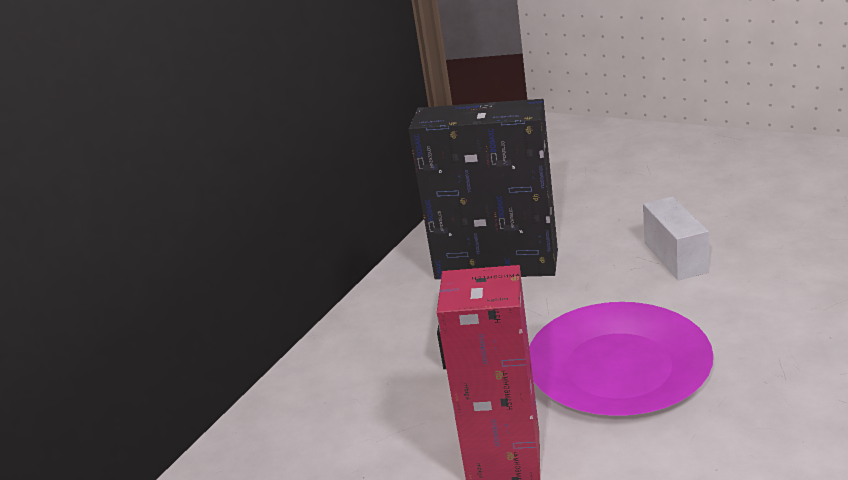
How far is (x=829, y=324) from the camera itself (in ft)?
3.470

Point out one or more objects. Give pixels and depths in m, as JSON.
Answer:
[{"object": "plate", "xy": [620, 358], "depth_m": 1.055}]

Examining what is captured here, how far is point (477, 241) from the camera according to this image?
121.4 centimetres

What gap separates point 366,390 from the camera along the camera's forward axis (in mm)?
1080

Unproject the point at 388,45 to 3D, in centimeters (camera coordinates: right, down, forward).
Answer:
(-6.2, -33.8, 167.1)

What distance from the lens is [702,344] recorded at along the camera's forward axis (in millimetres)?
1035

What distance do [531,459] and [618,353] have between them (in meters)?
0.208

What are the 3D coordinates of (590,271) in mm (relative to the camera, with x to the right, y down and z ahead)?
(211, 40, 1219)

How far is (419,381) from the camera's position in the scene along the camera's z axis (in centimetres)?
108.0

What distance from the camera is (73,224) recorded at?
115.1cm

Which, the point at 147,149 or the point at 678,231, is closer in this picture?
the point at 678,231

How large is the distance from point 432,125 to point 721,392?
1.458ft

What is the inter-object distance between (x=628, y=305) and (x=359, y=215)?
666mm

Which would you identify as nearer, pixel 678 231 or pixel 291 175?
pixel 678 231

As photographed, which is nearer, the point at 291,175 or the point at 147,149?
the point at 147,149

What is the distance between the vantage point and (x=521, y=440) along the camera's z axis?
0.898 meters

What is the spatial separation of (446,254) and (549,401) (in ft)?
0.928

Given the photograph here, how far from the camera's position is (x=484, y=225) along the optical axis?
1.200 m
